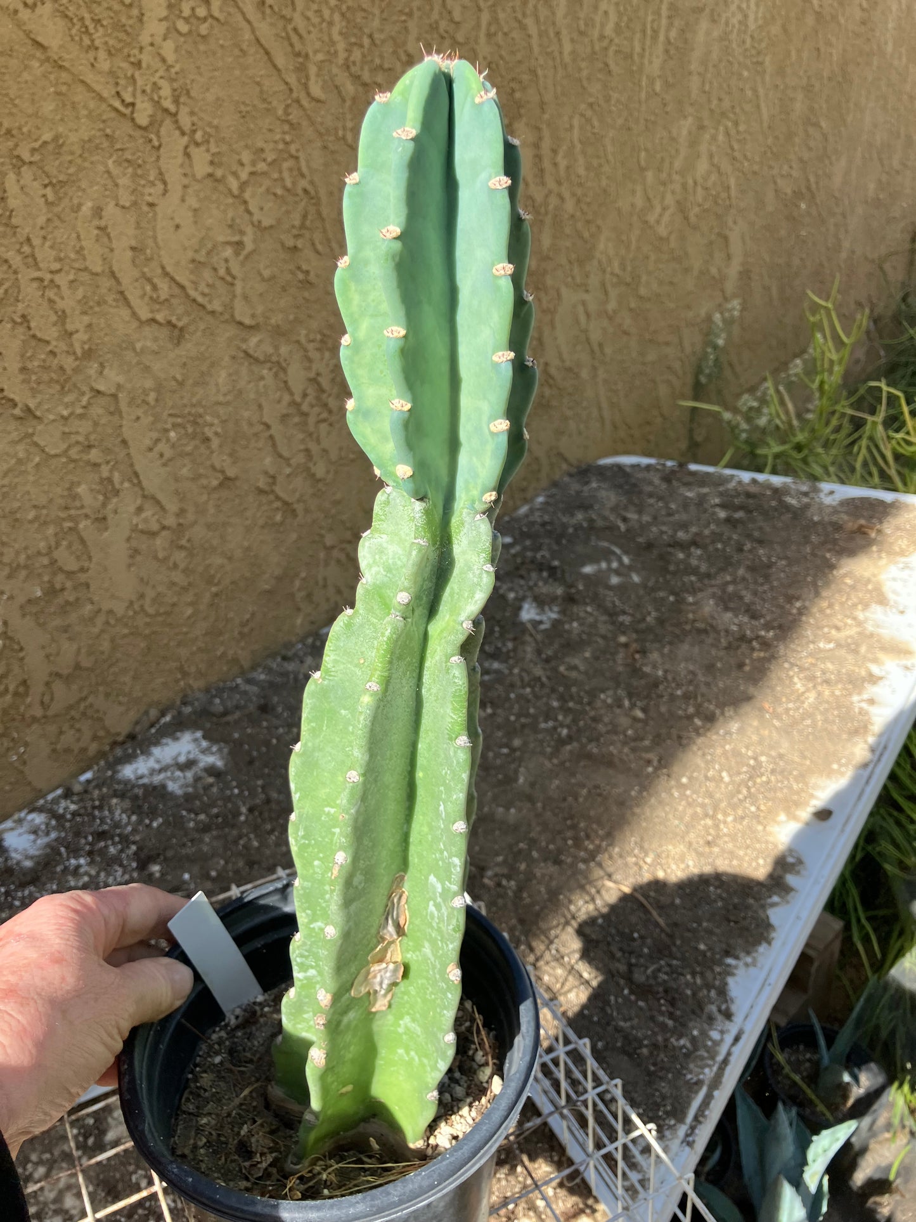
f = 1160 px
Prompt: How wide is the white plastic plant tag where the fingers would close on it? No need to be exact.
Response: 20 mm

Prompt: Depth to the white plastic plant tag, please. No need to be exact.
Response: 501 mm

